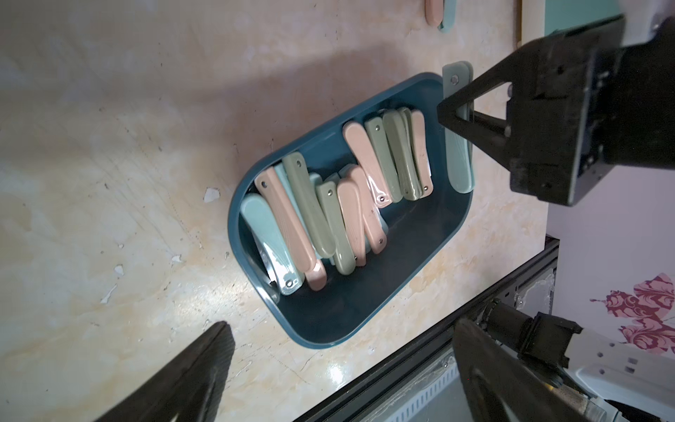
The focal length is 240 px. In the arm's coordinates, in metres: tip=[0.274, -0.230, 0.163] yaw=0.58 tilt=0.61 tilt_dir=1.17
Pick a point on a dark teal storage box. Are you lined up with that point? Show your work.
Dark teal storage box: at (322, 317)
Spot straight below the gripper: (266, 250)
Gap right in the image ≈ 0.046 m
Gap up in the image ≈ -0.066 m
Image right, in the arm's axes = (cos(yaw), sin(yaw)) = (cos(0.58), sin(0.58)) = (0.836, 0.548)
Image up, in the arm's axes = (-sin(yaw), cos(yaw)) = (-0.548, 0.836)
Move = gap right * image right + gap up * image up = 0.046 * (0.836, 0.548) + (-0.066) * (-0.548, 0.836) = (0.075, -0.030) m
Target = tip + move = (0.274, -0.230) + (0.075, -0.030) = (0.349, -0.260) m
Distance to move = sqrt(0.075^2 + (-0.030)^2) = 0.081 m
Lined up (within 0.02 m)? 0.081 >= 0.02, so no
